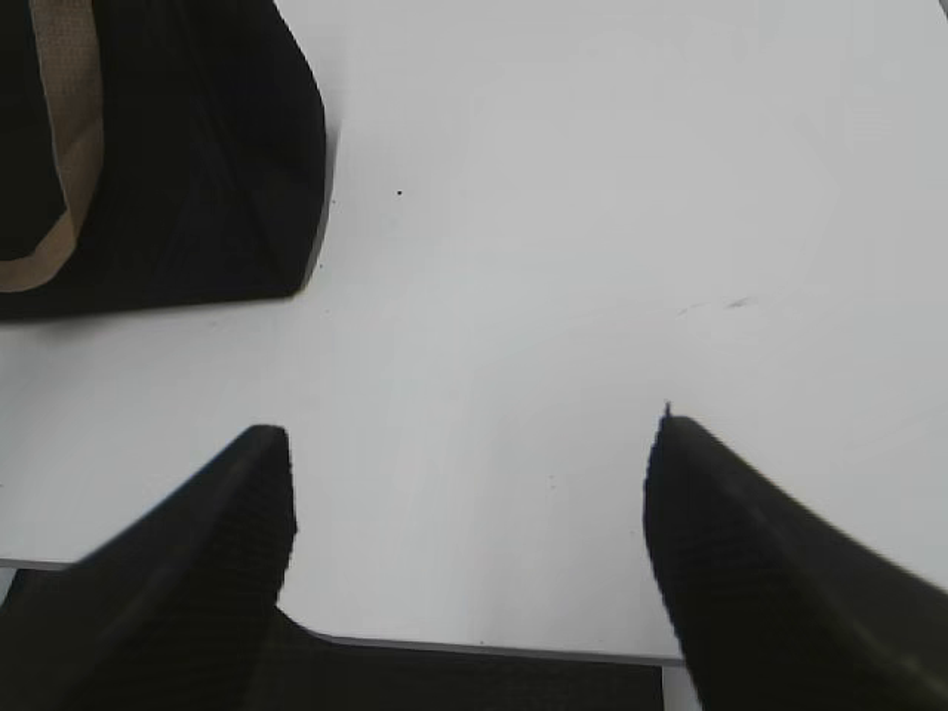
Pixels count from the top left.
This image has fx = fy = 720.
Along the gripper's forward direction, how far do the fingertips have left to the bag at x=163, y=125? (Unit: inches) 10.5 in
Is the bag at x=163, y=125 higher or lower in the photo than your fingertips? higher
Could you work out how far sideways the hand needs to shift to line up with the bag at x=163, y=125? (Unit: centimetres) left 14.3 cm
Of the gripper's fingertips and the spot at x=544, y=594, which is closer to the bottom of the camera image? the spot at x=544, y=594
